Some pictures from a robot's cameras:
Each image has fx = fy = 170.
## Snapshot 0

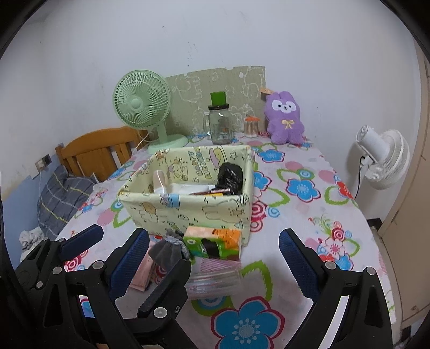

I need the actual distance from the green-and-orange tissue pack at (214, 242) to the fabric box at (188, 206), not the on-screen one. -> about 55 mm
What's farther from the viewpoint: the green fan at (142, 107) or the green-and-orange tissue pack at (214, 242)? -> the green fan
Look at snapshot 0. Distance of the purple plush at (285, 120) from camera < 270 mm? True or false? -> false
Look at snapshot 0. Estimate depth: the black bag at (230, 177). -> about 295 mm
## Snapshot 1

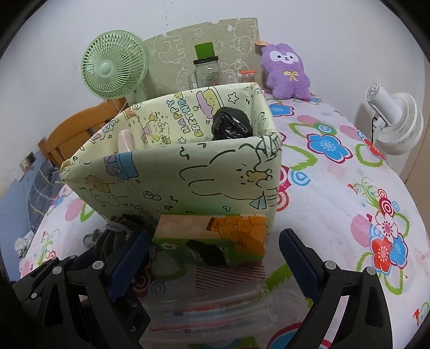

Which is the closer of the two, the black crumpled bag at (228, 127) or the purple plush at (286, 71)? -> the black crumpled bag
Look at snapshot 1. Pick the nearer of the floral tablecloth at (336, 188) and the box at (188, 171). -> the box
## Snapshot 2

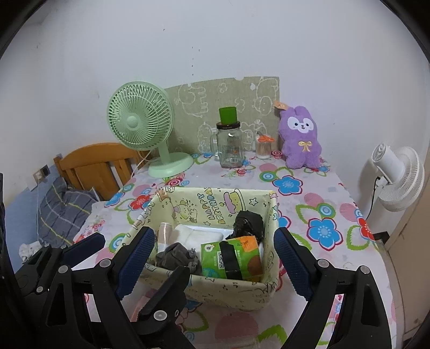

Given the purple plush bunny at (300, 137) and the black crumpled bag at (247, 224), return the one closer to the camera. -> the black crumpled bag
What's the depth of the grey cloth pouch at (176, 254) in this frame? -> about 190 mm
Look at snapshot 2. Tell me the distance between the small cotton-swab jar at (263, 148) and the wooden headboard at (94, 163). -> about 900 mm
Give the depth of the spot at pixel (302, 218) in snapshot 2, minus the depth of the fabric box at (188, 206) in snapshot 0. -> 99 mm
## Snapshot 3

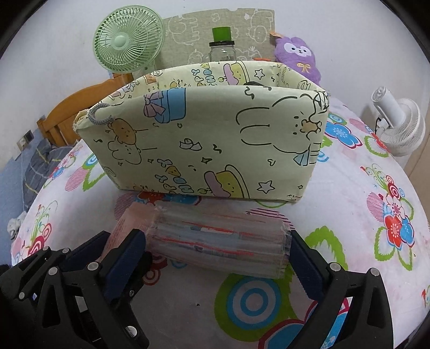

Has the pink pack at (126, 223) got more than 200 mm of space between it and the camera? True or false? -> false
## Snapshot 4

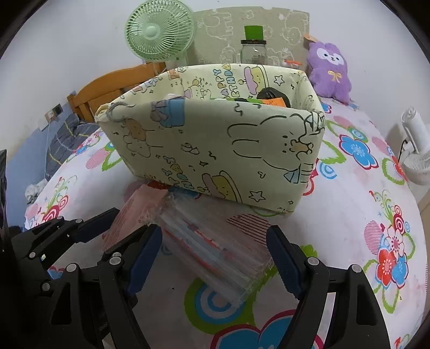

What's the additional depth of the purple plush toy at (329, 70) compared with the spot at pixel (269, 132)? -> about 204 mm
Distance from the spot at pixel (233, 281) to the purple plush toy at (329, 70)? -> about 522 mm
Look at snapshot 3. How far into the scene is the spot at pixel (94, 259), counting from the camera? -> about 103 mm
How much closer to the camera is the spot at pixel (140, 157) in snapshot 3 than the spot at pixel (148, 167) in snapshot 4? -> 40 mm
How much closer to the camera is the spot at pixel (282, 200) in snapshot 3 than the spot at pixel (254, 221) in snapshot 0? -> 141 mm
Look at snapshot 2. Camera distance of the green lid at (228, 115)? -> about 445 mm
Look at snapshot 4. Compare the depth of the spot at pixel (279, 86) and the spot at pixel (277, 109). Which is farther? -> the spot at pixel (279, 86)
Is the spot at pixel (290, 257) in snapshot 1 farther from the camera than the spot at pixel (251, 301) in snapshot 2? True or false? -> false
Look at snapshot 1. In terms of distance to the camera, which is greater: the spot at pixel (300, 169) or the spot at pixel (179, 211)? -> the spot at pixel (300, 169)
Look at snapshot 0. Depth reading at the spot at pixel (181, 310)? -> about 163 mm
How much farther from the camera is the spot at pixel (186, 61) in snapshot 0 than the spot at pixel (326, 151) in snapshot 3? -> 354 mm
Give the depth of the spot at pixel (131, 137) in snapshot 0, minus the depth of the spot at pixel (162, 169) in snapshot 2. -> 188 mm
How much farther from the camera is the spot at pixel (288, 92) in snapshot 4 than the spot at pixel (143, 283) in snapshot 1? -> 51 mm
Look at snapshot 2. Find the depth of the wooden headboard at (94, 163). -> about 778 mm
